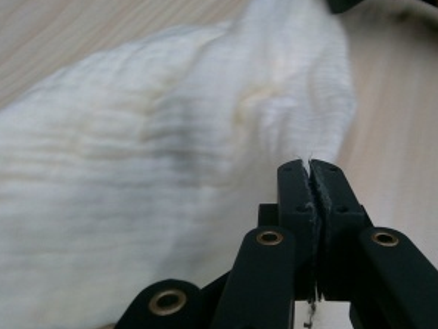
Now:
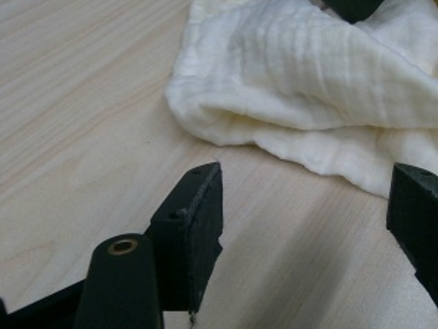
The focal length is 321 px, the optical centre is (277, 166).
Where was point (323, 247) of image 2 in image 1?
out of view
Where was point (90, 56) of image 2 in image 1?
out of view
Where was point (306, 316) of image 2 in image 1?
out of view
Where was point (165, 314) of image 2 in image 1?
on the gripper
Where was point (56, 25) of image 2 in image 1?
out of view
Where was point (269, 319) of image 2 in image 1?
out of view
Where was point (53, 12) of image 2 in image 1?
out of view
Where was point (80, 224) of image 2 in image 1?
out of view
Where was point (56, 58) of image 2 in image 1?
out of view
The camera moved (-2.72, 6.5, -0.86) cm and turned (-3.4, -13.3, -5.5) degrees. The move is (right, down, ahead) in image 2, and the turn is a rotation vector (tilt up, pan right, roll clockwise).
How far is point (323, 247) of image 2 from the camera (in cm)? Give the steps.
Same point in image 1: out of view, so can't triangulate
Depth ≈ 12.7 cm
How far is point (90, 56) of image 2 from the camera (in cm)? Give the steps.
Same point in image 1: out of view, so can't triangulate
Depth ≈ 16.2 cm
